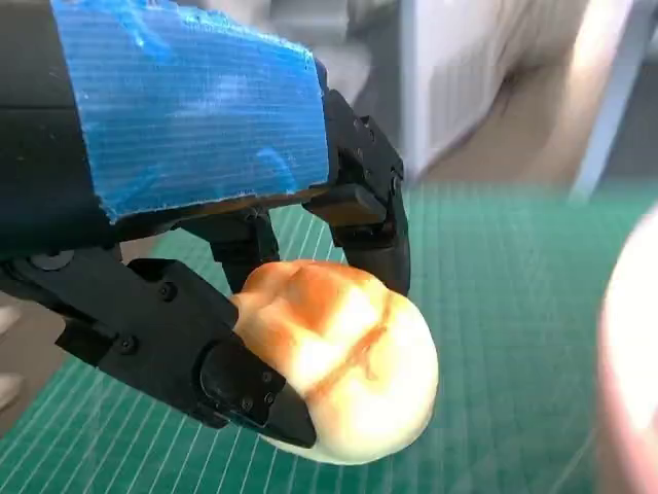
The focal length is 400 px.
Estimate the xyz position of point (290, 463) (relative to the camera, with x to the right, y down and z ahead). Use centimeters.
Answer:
(-1.5, 8.8, 16.6)

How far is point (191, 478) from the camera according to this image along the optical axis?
0.165 metres

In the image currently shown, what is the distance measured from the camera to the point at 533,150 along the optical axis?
160.2 centimetres

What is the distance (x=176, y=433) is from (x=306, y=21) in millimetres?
1378

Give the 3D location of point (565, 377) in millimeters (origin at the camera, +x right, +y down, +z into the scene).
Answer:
(107, 57, 179)

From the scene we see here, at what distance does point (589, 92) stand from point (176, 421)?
2.375 meters

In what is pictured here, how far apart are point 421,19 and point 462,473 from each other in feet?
4.559

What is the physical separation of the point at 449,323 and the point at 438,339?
0.040 feet

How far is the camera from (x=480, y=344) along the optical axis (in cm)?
19.9

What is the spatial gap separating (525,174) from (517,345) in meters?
1.471

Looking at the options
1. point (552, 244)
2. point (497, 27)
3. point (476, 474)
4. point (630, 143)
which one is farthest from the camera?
point (497, 27)

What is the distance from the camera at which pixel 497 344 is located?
197 millimetres

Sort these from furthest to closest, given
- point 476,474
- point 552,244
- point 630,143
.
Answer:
point 630,143
point 552,244
point 476,474

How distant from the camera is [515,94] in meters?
2.052

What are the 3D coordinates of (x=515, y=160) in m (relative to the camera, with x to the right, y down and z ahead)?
(0.733, -0.349, 1.565)

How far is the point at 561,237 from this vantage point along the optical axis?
250mm

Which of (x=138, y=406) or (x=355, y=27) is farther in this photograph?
(x=355, y=27)

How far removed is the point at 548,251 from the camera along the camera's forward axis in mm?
242

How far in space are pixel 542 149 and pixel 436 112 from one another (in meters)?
0.466

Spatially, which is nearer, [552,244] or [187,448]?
[187,448]

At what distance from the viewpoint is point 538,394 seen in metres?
0.175

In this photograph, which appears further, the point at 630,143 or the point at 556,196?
the point at 630,143

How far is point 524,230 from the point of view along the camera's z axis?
0.853 feet
